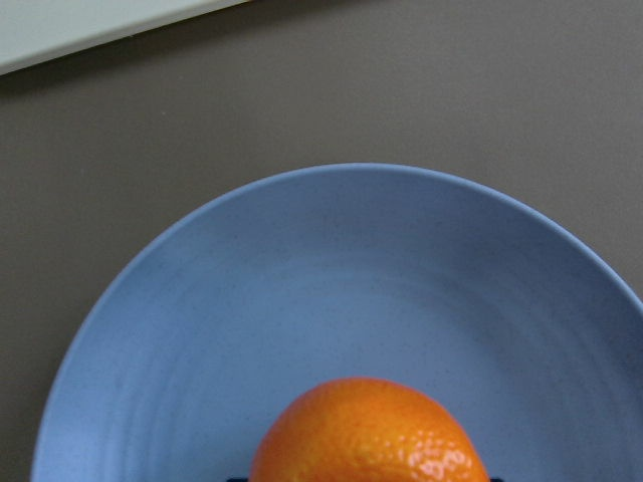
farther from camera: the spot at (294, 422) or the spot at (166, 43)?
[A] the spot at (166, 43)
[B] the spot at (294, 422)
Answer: A
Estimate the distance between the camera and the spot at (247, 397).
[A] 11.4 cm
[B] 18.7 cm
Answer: B
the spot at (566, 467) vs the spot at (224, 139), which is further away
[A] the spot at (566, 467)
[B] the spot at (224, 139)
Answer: B
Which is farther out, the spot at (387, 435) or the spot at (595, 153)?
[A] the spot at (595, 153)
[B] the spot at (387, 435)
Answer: A
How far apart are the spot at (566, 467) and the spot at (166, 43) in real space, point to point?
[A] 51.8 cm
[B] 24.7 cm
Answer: B
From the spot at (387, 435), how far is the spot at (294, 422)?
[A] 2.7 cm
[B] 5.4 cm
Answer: A
